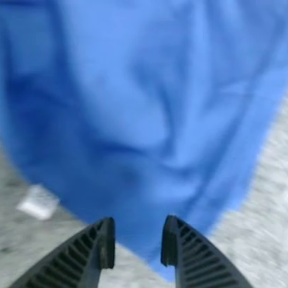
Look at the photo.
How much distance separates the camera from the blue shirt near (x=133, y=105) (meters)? ~0.174 m
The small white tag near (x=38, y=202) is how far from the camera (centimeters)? ~16.9 cm
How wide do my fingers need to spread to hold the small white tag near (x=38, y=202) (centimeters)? ~1.8 cm
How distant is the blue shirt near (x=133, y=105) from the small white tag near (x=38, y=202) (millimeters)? ~73 mm
